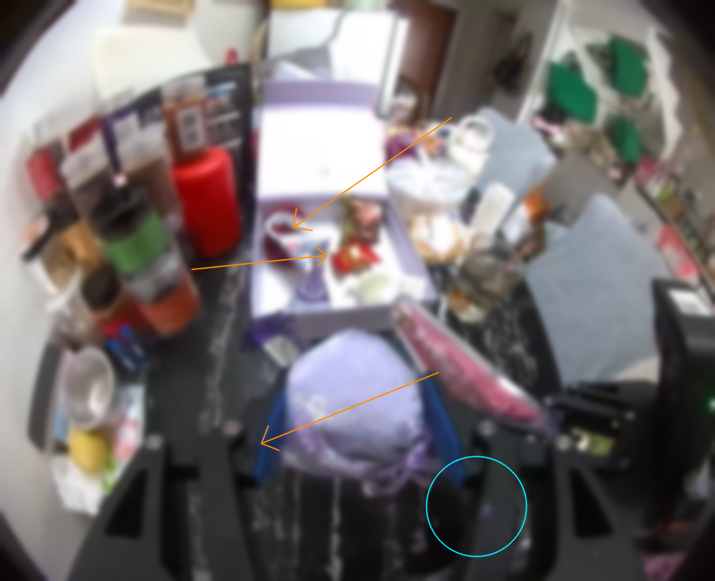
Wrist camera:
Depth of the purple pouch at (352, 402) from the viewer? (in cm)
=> 9.5
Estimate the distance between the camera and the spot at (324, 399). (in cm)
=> 9.4
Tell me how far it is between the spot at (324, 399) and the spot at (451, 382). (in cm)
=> 10.6
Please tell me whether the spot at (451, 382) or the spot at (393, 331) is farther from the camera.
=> spot at (393, 331)
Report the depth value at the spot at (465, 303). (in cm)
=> 35.9
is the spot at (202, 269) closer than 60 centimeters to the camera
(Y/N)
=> Y
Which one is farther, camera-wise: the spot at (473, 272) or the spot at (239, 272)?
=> spot at (239, 272)
